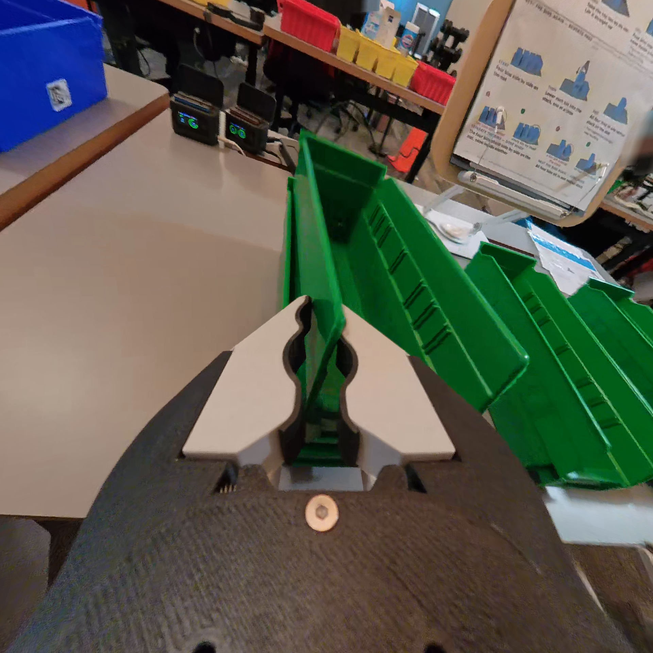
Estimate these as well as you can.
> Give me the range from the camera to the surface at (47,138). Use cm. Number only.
36.6
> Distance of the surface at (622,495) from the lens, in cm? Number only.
32.5
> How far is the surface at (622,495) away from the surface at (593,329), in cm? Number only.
23.1
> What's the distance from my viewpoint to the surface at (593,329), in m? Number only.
0.428
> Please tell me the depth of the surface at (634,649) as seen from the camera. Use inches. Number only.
35.0
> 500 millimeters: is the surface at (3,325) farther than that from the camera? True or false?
false
